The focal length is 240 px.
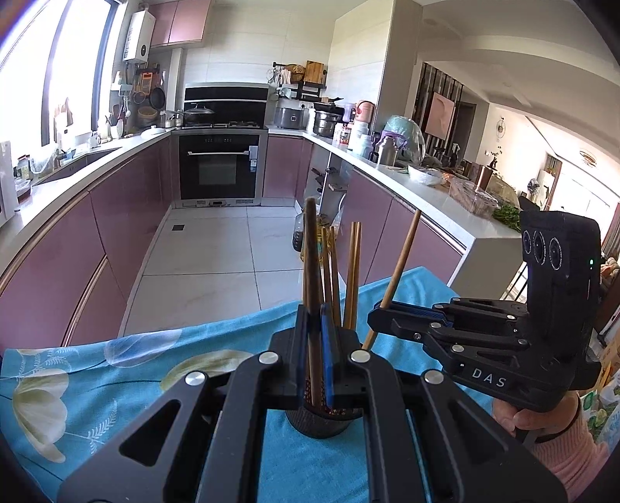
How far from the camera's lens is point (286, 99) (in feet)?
7.46

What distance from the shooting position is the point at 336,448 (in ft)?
0.66

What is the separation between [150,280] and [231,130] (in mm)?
1449

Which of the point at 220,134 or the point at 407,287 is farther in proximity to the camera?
the point at 220,134

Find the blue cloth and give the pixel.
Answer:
[97, 372]

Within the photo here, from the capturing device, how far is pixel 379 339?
1.139ft

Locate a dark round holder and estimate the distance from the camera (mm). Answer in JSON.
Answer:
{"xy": [322, 420], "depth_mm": 171}

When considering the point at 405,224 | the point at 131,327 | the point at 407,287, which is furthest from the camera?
the point at 131,327

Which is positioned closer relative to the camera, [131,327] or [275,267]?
[131,327]

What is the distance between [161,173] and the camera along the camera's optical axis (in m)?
1.68

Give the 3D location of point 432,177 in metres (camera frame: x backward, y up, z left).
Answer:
(-0.921, 0.320, -0.527)

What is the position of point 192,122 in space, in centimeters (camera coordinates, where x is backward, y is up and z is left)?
(-185.5, 123.3, 116.2)

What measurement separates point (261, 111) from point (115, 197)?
6.106ft

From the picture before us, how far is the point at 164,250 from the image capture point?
156.6 cm

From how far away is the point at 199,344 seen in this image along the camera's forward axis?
28.0cm

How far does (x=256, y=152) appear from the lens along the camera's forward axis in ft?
6.75

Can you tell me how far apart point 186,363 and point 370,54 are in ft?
7.06

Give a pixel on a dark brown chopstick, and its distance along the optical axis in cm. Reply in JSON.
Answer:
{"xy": [312, 263], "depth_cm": 11.8}

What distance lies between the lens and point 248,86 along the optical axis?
2.03 metres

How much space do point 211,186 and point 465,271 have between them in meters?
2.21
